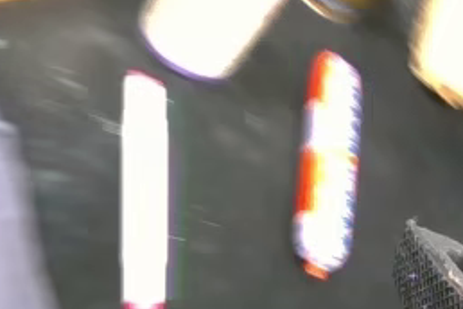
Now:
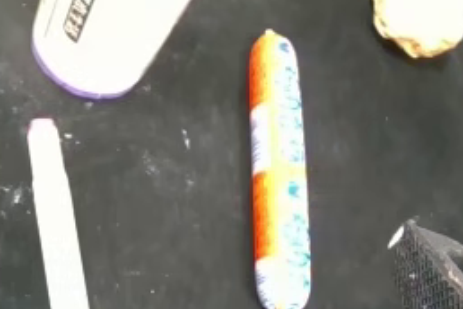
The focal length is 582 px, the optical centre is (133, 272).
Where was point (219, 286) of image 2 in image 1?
[267, 235]
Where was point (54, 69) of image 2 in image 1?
[158, 48]
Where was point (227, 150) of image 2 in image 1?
[288, 138]
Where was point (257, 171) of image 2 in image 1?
[311, 154]
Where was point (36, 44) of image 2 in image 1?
[151, 29]
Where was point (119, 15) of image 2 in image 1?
[222, 2]
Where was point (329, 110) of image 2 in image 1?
[377, 131]
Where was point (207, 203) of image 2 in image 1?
[266, 173]
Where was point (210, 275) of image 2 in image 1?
[261, 225]
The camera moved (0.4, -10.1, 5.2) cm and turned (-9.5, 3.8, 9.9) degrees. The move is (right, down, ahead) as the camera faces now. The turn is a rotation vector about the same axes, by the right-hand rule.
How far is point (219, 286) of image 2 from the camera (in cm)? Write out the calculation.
Same point in image 1: (267, 235)
Lens distortion: small
Corrected for the turn = (267, 235) rotated by (9.5, -3.8, -9.9) degrees = (213, 118)
Shift in y = 118 − 286 = -168 px
Pixels from centre = 118 − 272 = -154 px
Depth = (focal length × move down − pixels from centre × move ahead) ÷ shift = (582 × (-10.1) − (-154) × 5.2) ÷ (-168) = (-5878.2 − (-800.8)) ÷ (-168) = -5077.4 ÷ (-168) = 30.2 cm
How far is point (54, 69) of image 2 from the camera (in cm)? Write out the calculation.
Same point in image 1: (158, 48)
Lens distortion: small
Corrected for the turn = (158, 48) rotated by (9.5, -3.8, -9.9) degrees = (69, -69)
Shift in y = -69 − 69 = -138 px
Pixels from centre = -69 − 272 = -341 px
Depth = (focal length × move down − pixels from centre × move ahead) ÷ shift = (582 × (-10.1) − (-341) × 5.2) ÷ (-138) = (-5878.2 − (-1773.2)) ÷ (-138) = -4105 ÷ (-138) = 29.7 cm
